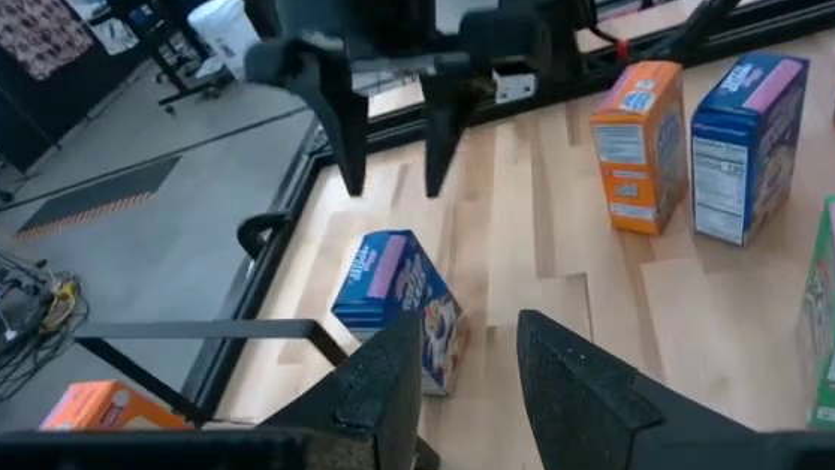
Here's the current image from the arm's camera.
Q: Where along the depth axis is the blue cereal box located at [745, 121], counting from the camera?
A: 0.303 m.
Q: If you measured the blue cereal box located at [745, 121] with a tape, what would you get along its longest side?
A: 0.139 m.
